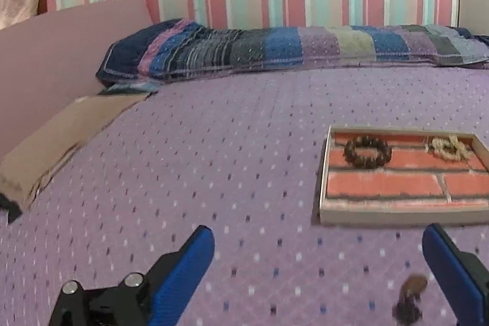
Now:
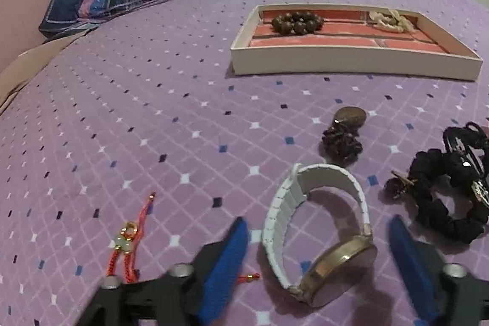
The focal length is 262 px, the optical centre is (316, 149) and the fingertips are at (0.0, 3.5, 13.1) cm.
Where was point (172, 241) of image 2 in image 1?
out of view
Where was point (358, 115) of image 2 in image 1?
[422, 285]
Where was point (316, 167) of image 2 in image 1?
out of view
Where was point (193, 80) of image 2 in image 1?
[281, 221]
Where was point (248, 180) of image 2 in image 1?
out of view
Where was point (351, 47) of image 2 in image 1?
[419, 211]
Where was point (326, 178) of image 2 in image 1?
out of view
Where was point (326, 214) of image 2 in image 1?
out of view
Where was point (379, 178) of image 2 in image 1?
out of view
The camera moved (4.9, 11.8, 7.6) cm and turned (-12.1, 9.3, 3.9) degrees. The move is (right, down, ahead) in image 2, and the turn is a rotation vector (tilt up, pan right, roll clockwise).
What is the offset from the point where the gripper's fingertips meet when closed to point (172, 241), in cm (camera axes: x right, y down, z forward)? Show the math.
In image 1: out of view, so can't triangulate
Depth by eye ~ 13.8 cm
Right of the camera ~ -9.0 cm
Down from the camera ~ 5.7 cm
From the fingertips = (right, down, depth) - fingertips = (-9.0, 5.7, 13.8) - (0.0, 3.5, 13.1) = (-9.0, 2.2, 0.7) cm
Between the fingers? no
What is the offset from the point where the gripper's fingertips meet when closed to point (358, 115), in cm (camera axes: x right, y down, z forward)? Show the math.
In image 1: (422, 285)
Lens distortion: too large to triangulate
Depth by eye ~ 21.8 cm
Right of the camera = (x - centre x) * depth / focal length = (358 - 316) * 21.8 / 262 = 3.5 cm
Down from the camera = (y - centre y) * depth / focal length = (115 - 149) * 21.8 / 262 = -2.8 cm
From the fingertips = (right, down, depth) - fingertips = (3.5, -2.8, 21.8) - (0.0, 3.5, 13.1) = (3.5, -6.3, 8.7) cm
Between the fingers? no
